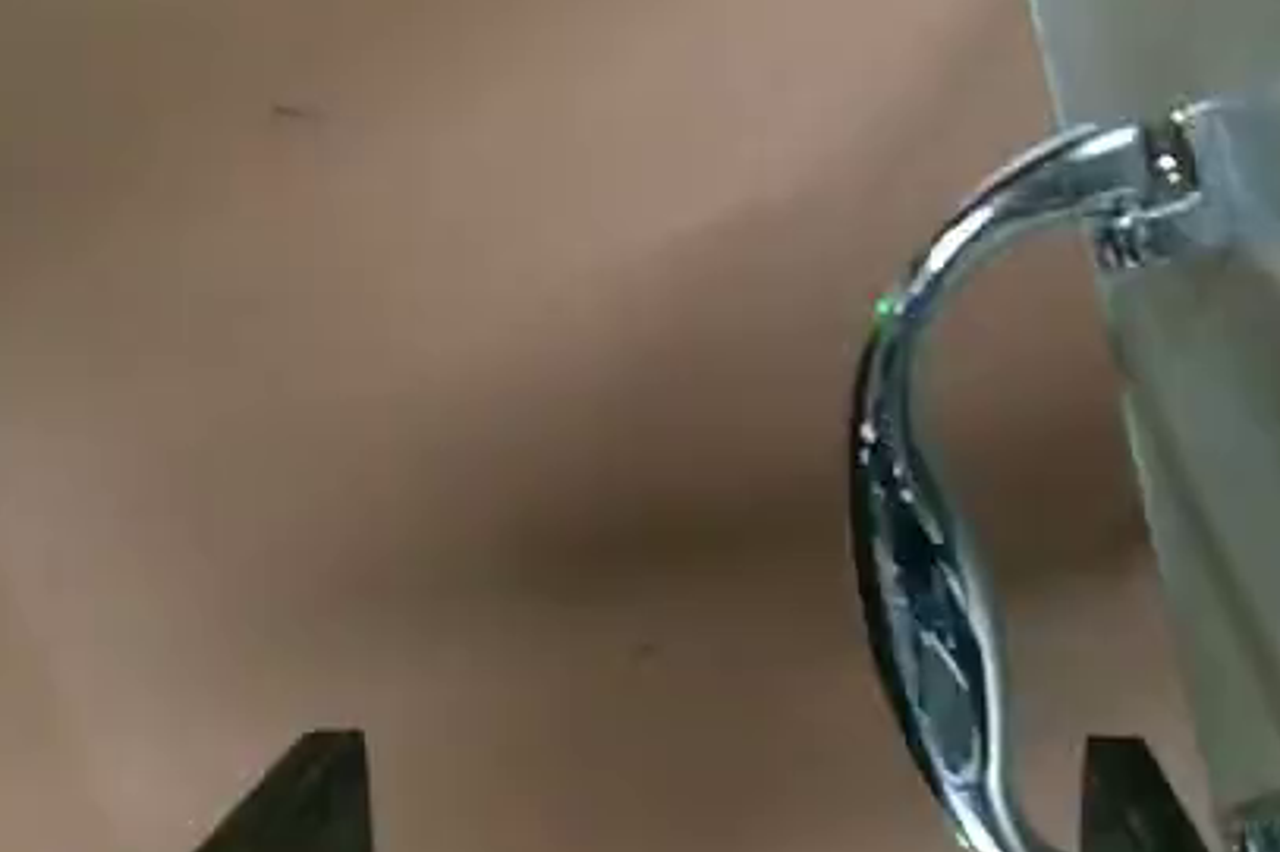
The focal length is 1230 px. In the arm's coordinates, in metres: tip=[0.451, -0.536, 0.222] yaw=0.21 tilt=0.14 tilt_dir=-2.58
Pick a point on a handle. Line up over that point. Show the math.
Handle: at (923, 564)
Where the gripper would land: (880, 400)
Offset right in the picture ~ 0.022 m
Offset up in the picture ~ 0.019 m (measured in the arm's xy plane; from this camera angle, the point appears below the landing spot)
Picture right, in the arm's axes = (cos(yaw), sin(yaw)) = (cos(0.21), sin(0.21)) = (0.978, 0.208)
Picture up, in the arm's axes = (-sin(yaw), cos(yaw)) = (-0.208, 0.978)
Move = offset right * picture right + offset up * picture up = 0.022 * (0.978, 0.208) + 0.019 * (-0.208, 0.978) = (0.018, 0.023) m
Target = tip + move = (0.451, -0.536) + (0.018, 0.023) = (0.469, -0.513) m
Length of the move = sqrt(0.018**2 + 0.023**2) = 0.029 m
Lined up to begin with (within 0.02 m)? 0.029 >= 0.02, so no
